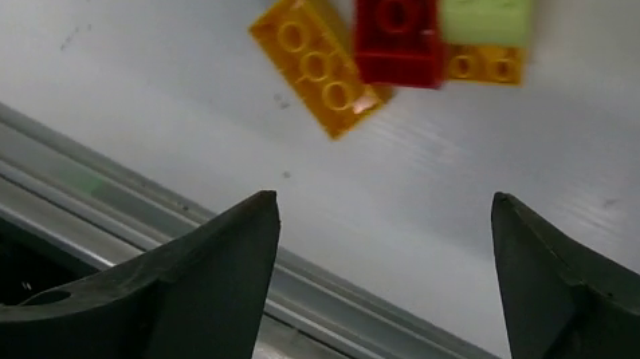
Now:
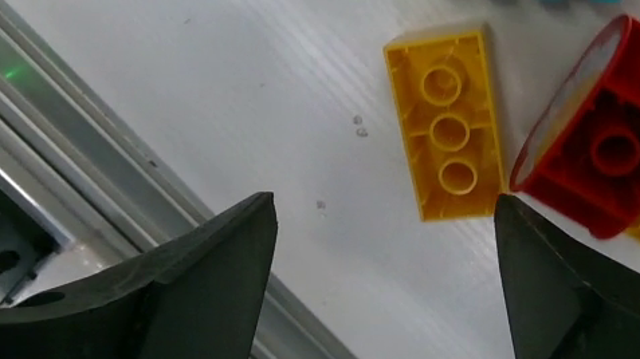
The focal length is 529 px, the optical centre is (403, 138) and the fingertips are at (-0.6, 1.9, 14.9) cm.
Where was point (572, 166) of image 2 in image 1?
[379, 41]
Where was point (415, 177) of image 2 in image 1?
[310, 109]
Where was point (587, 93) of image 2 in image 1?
out of view
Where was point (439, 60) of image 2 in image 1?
[284, 20]
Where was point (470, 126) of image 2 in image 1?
[328, 55]
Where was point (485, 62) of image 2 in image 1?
[311, 5]
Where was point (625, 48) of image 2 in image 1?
out of view
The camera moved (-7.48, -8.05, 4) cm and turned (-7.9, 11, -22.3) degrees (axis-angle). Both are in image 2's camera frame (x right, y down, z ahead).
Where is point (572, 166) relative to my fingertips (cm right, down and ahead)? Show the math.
Match in image 1: (379, 41)
Lens distortion: small
Corrected for the turn = (379, 41) rotated by (7.9, -11, 22.3) degrees = (331, -60)
Disparity in x = 331 - 572 = -241 px
Pixels from centre = 331 - 403 = -72 px
Depth = (focal length * move right - pixels from centre * move ahead) / disparity = (529 * (-7.48) - (-72) * 4) / (-241) = (-3956.92 - (-288)) / (-241) = -3668.92 / (-241) = 15.2 cm
Right of the camera = (x - centre x) * depth / focal length = (572 - 403) * 15.2 / 529 = 4.9 cm
Down from the camera = (y - centre y) * depth / focal length = (166 - 138) * 15.2 / 529 = 0.8 cm
From the fingertips = (right, down, depth) - fingertips = (4.9, 0.8, 15.2) - (-0.6, 1.9, 14.9) = (5.5, -1.1, 0.3) cm
Between the fingers? no
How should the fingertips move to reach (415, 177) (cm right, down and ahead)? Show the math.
Match in image 1: (310, 109)
Lens distortion: small
Corrected for the turn = (310, 109) rotated by (7.9, -11, 22.3) degrees = (234, -23)
Disparity in y = -23 - 177 = -200 px
Pixels from centre = -23 - 138 = -161 px
Depth = (focal length * move down - pixels from centre * move ahead) / disparity = (529 * (-8.05) - (-161) * 4) / (-200) = (-4258.45 - (-644)) / (-200) = -3614.45 / (-200) = 18.1 cm
Right of the camera = (x - centre x) * depth / focal length = (415 - 403) * 18.1 / 529 = 0.4 cm
Down from the camera = (y - centre y) * depth / focal length = (177 - 138) * 18.1 / 529 = 1.3 cm
From the fingertips = (right, down, depth) - fingertips = (0.4, 1.3, 18.1) - (-0.6, 1.9, 14.9) = (1.0, -0.6, 3.2) cm
Between the fingers? no
